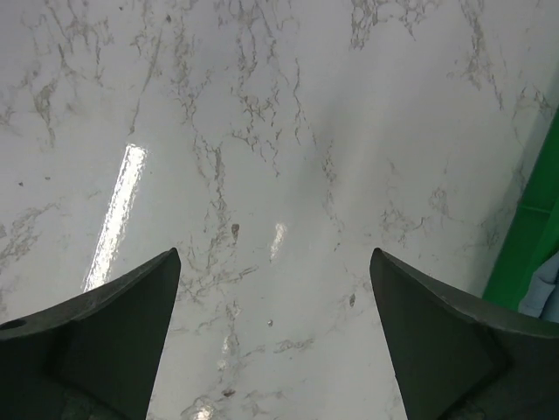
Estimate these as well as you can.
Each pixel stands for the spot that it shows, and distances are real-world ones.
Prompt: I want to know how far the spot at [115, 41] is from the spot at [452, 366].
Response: About 30.9cm, straight-line.

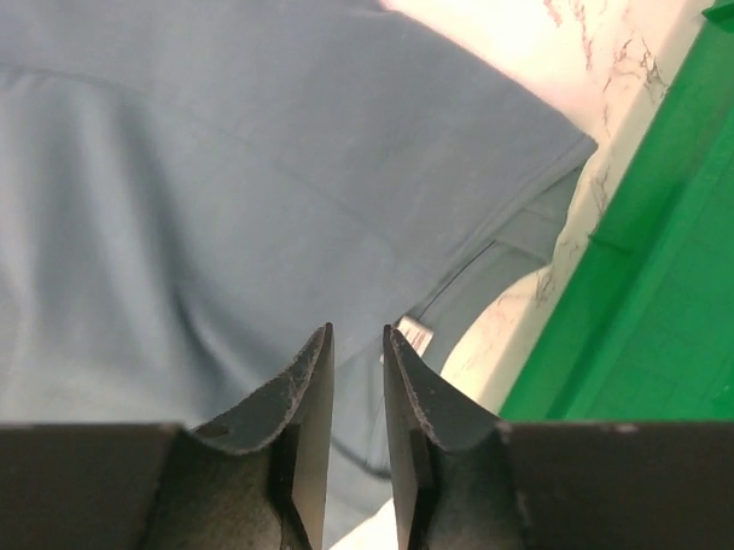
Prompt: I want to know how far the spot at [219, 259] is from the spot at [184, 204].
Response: About 3.1cm, straight-line.

